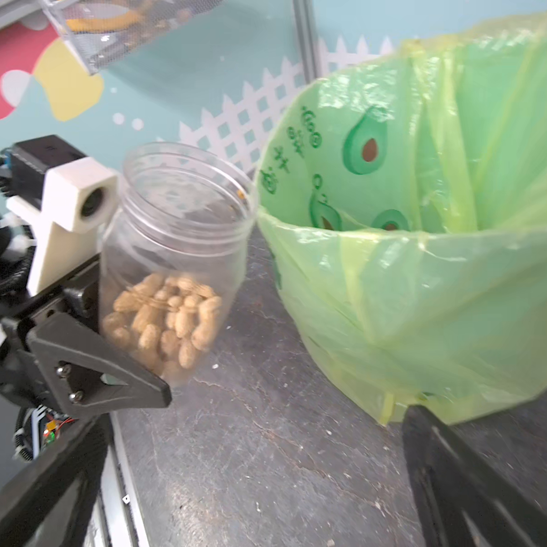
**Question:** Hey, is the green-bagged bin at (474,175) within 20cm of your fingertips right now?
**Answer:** no

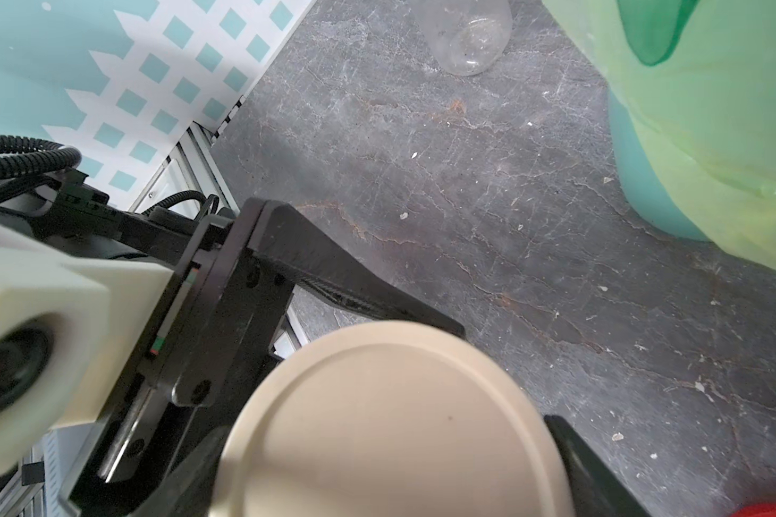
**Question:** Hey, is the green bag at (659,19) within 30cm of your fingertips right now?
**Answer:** yes

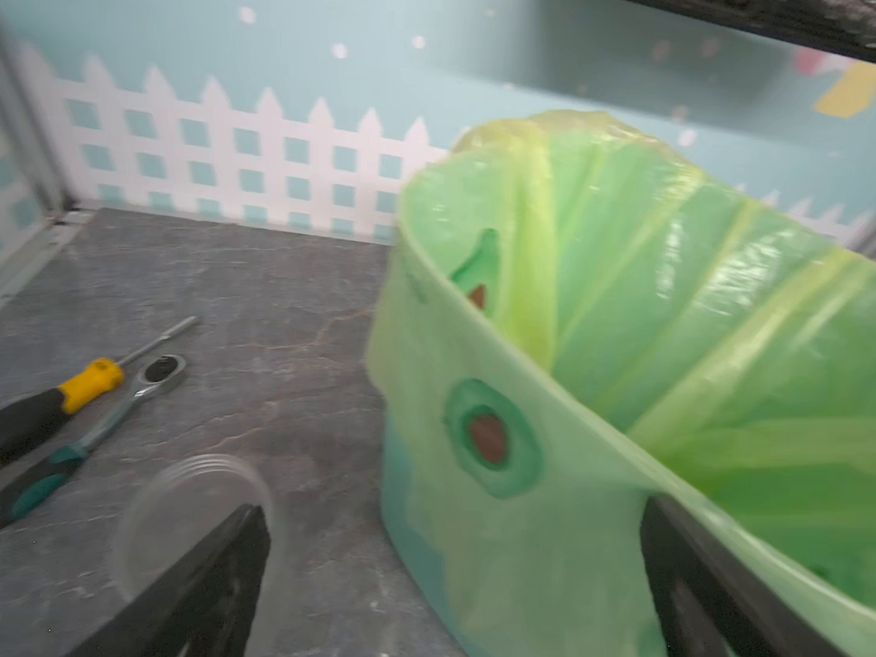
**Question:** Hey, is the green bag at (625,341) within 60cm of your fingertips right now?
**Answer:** yes

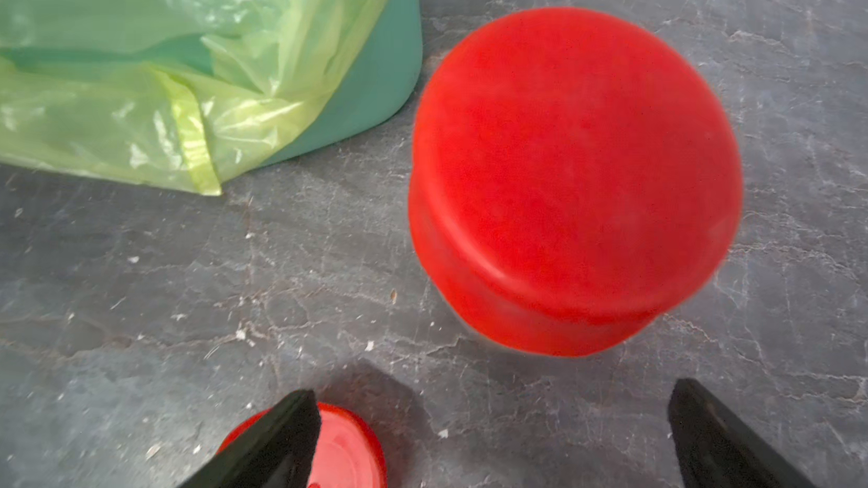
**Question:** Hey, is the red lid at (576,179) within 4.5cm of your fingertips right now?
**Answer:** no

